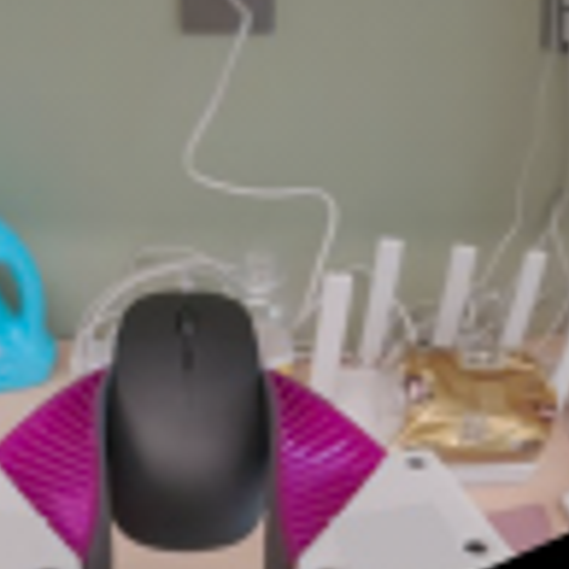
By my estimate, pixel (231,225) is 536 millimeters from the camera.
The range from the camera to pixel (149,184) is 509 millimeters.
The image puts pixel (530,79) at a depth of 471 millimeters.
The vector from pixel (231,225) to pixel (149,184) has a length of 96 millimeters.
